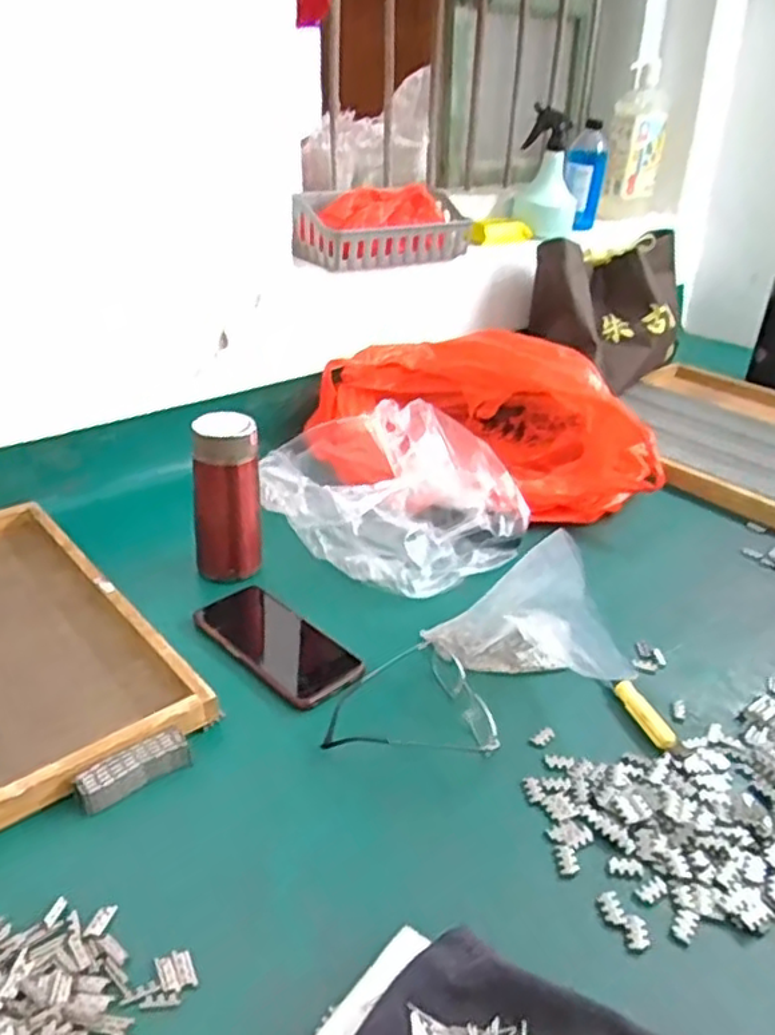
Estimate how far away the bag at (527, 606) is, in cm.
65.1
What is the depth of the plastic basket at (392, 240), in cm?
110.3
